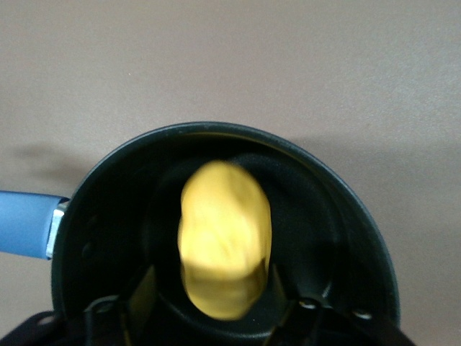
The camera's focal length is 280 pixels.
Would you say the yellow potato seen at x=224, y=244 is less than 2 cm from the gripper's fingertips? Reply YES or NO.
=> NO
